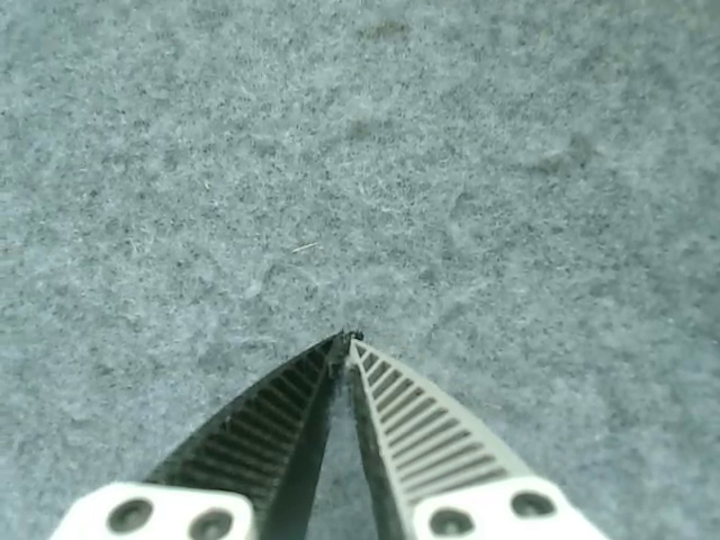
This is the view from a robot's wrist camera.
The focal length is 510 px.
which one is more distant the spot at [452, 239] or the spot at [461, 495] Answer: That would be the spot at [452, 239].
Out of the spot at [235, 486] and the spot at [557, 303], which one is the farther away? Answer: The more distant is the spot at [557, 303].
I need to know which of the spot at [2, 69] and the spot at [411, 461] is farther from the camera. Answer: The spot at [2, 69] is further.
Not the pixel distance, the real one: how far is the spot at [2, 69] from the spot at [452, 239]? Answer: My estimate is 15.8cm.
